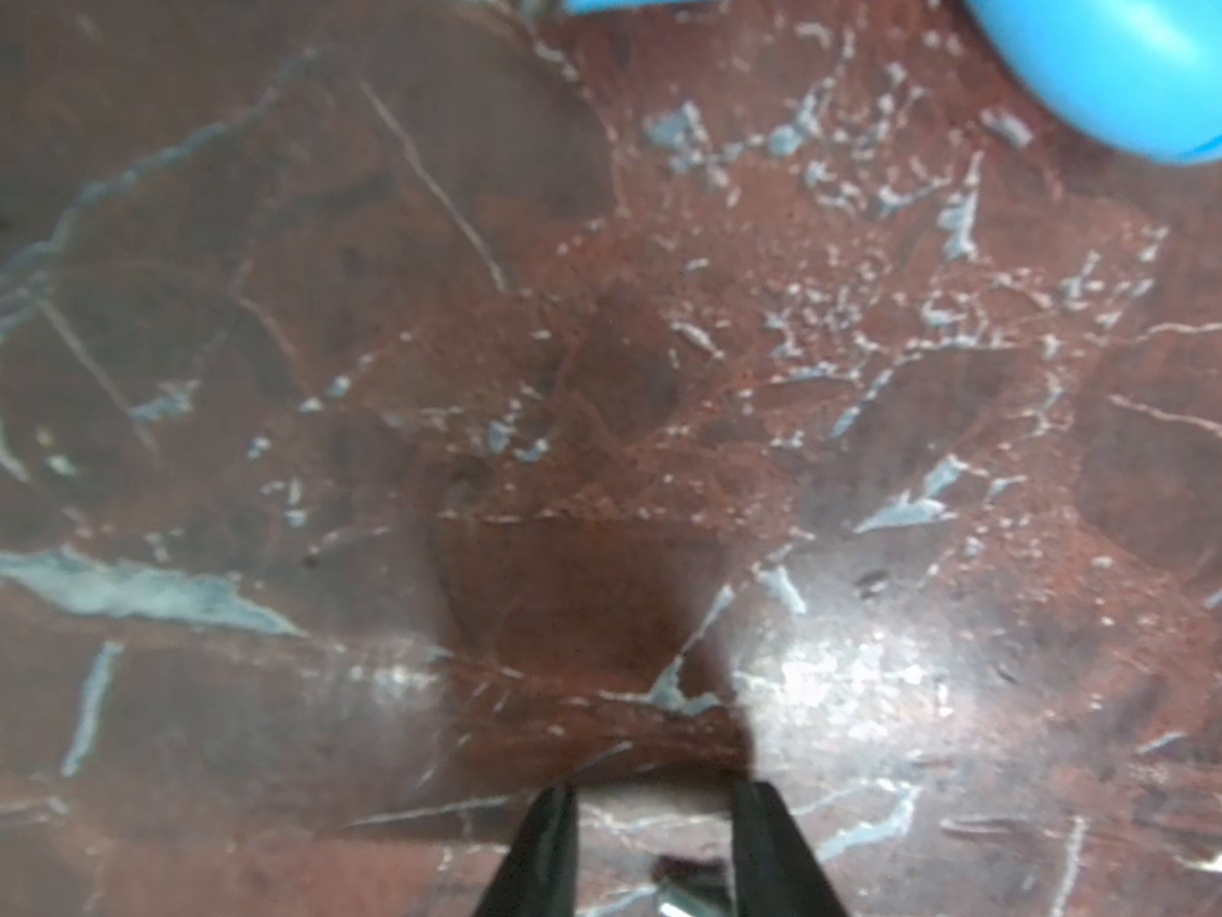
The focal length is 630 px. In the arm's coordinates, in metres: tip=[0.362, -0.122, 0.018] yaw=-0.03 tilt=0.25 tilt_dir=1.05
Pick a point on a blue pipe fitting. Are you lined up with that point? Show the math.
Blue pipe fitting: pixel (1163, 21)
Going straight down, the gripper lands at: (654, 798)
Error right in the image ≈ 0.045 m
Error up in the image ≈ 0.094 m
Image right, in the arm's axes = (cos(yaw), sin(yaw)) = (cos(-0.03), sin(-0.03)) = (1.000, -0.030)
Image up, in the arm's axes = (-sin(yaw), cos(yaw)) = (0.030, 1.000)
Move = error right · image right + error up · image up = 0.045 · (1.000, -0.030) + 0.094 · (0.030, 1.000) = (0.048, 0.093) m
Target = tip + move = (0.362, -0.122) + (0.048, 0.093) = (0.410, -0.029) m
Length of the move = √(0.048² + 0.093²) = 0.105 m
Lined up (within 0.02 m)? 0.105 ≥ 0.02, so no
